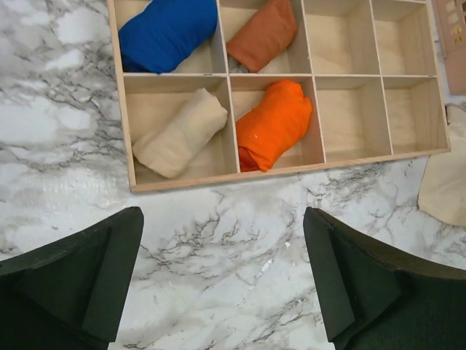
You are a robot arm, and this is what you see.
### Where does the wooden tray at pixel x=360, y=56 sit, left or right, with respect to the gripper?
The wooden tray at pixel x=360, y=56 is positioned to the gripper's right.

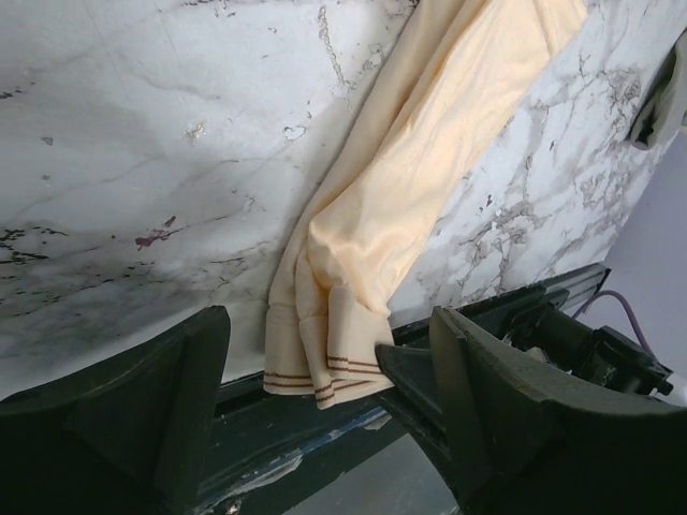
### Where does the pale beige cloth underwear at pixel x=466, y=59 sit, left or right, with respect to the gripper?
The pale beige cloth underwear at pixel x=466, y=59 is positioned to the gripper's right.

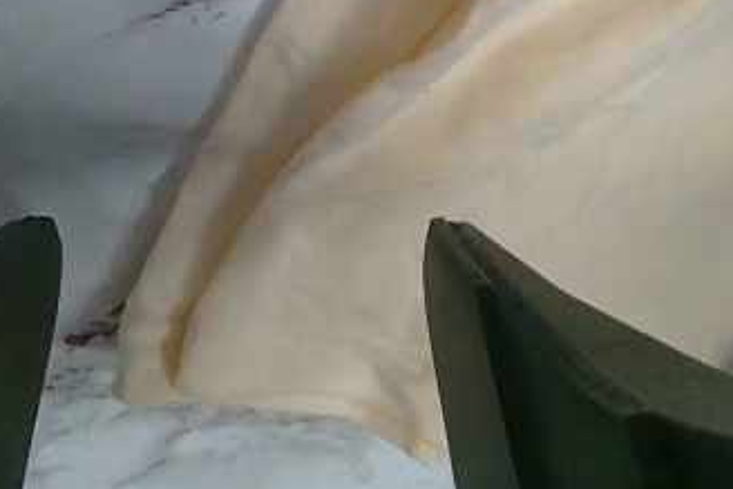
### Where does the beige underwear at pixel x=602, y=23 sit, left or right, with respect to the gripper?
The beige underwear at pixel x=602, y=23 is positioned to the gripper's right.

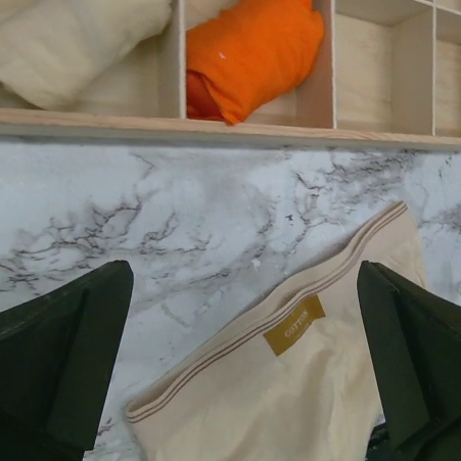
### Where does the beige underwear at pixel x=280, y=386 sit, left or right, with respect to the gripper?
The beige underwear at pixel x=280, y=386 is positioned to the gripper's right.

